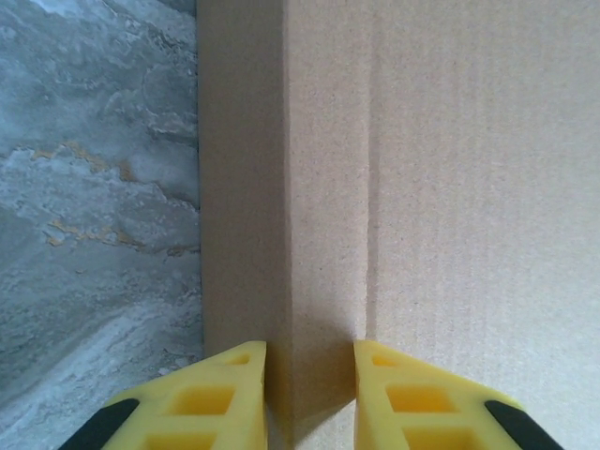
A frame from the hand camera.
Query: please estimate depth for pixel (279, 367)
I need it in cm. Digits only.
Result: 8.0
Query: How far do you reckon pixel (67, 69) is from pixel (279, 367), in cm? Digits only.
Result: 9.4
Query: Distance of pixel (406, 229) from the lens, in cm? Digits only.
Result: 9.8
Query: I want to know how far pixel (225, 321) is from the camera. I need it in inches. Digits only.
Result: 4.2
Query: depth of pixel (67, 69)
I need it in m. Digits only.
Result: 0.097
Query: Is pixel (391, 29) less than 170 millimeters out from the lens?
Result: Yes
